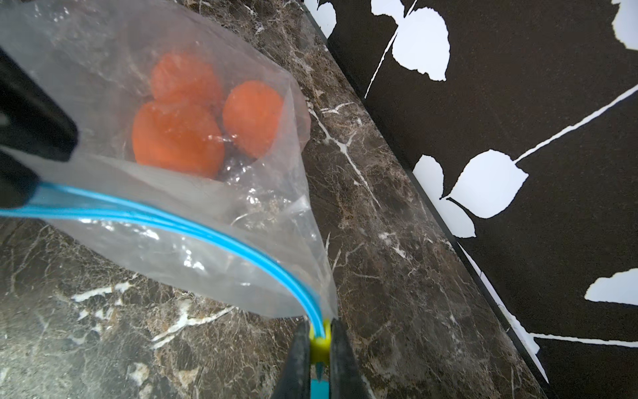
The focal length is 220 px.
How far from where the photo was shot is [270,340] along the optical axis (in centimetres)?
21.2

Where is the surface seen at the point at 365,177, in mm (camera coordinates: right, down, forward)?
(73, -38, 328)

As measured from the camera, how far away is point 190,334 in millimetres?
196

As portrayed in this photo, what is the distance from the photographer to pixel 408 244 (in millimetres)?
303

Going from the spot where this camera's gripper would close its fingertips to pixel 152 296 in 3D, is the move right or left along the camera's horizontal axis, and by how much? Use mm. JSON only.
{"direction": "left", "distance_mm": 147}

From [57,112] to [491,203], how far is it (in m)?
0.400

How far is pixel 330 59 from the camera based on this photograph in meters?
0.418

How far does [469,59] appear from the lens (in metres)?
0.278

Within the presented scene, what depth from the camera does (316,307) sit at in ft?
0.267

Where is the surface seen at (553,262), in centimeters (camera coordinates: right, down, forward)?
(28.3, 6.3, 26.6)

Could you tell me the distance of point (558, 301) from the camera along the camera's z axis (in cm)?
27.3

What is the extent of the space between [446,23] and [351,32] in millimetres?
185

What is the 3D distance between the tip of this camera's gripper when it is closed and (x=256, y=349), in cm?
14.4

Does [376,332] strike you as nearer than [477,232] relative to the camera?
Yes

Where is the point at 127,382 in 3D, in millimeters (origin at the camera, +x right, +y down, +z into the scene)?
(-146, 129, 173)

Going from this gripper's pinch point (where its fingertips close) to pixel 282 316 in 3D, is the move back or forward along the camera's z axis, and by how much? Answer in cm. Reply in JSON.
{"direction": "forward", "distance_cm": 12.7}

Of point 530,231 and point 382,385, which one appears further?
point 530,231

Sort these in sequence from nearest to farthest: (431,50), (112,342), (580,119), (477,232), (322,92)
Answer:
(112,342), (580,119), (431,50), (477,232), (322,92)

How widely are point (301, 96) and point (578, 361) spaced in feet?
1.596

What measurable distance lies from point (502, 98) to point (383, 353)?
303 millimetres

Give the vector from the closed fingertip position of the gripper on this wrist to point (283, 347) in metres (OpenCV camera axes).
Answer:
(-0.031, 0.076, 0.118)

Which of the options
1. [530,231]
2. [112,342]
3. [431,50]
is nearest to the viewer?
[112,342]

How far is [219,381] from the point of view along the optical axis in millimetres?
189

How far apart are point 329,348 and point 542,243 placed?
32.9 cm

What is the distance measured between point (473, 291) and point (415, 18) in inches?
14.35

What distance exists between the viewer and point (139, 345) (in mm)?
183

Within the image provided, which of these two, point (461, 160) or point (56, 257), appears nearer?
point (56, 257)
